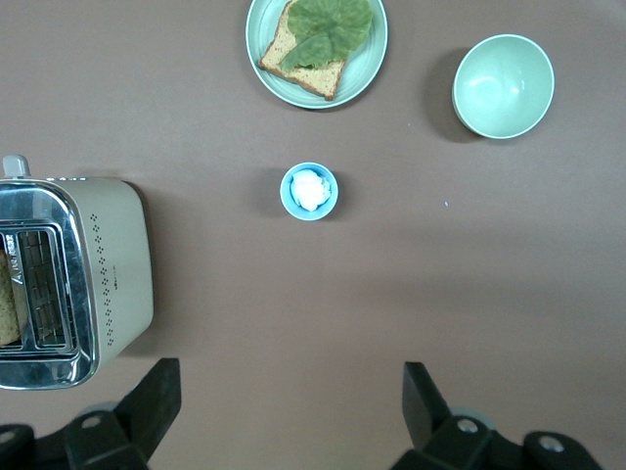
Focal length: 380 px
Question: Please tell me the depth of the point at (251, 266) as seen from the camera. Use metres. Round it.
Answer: 0.61

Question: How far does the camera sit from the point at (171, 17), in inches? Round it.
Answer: 22

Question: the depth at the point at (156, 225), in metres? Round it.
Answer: 0.60

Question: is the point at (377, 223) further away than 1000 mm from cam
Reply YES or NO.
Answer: NO

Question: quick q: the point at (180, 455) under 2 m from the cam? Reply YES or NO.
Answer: YES

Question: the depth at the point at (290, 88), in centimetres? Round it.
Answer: 56

